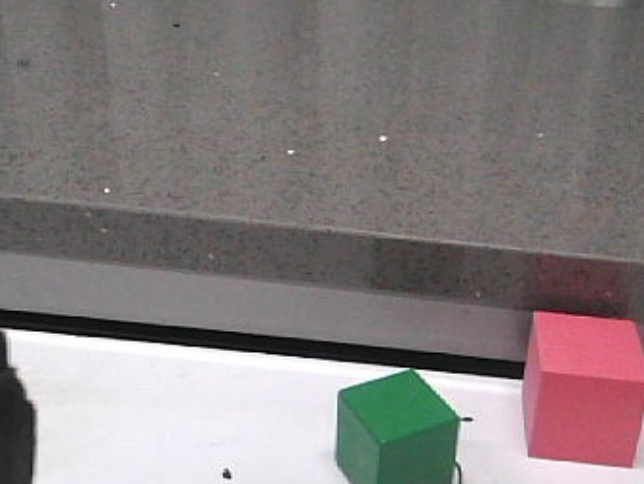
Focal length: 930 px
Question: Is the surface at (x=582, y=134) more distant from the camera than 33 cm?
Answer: yes

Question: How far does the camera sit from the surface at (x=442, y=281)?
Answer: approx. 57.2 cm

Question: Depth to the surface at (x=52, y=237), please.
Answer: approx. 60.1 cm

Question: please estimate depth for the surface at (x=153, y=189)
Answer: approx. 60.6 cm

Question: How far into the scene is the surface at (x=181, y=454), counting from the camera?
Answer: approx. 53.2 cm

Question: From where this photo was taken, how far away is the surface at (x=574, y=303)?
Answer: approx. 56.6 cm

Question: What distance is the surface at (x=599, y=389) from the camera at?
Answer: approx. 50.5 cm

